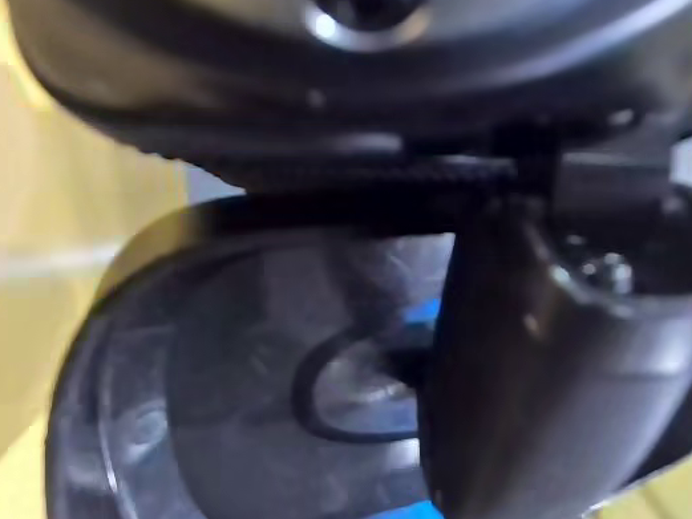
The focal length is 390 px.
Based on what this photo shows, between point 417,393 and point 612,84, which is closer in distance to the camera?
point 612,84

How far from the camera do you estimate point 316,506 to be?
0.134m

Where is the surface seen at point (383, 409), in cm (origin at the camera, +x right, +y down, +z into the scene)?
(1.1, 4.6, 11.9)

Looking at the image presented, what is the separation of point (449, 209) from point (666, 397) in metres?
0.042

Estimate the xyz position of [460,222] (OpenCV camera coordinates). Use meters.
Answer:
(0.020, -0.006, 0.069)

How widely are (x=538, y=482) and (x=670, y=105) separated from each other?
0.188 ft

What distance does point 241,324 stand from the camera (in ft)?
0.321

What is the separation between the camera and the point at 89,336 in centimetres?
7.4

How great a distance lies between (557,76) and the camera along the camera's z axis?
0.141 feet

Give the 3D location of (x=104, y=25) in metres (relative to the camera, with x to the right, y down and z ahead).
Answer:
(-0.026, -0.025, 0.045)

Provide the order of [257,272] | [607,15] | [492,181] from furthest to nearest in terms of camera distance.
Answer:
[257,272] > [492,181] > [607,15]

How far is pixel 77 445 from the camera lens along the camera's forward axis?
0.280ft

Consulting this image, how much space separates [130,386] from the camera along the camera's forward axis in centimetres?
9.8

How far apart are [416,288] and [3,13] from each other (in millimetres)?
179

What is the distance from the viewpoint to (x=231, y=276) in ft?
0.300

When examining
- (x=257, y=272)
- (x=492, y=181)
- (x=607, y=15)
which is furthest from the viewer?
(x=257, y=272)

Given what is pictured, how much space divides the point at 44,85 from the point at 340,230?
0.146 feet

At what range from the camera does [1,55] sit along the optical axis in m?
0.150

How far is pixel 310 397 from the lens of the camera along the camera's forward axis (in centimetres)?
11.2

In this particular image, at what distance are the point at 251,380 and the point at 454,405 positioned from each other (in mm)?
59

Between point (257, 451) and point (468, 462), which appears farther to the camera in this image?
point (257, 451)

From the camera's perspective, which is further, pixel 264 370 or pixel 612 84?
pixel 264 370

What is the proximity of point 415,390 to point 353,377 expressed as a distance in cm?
1.9
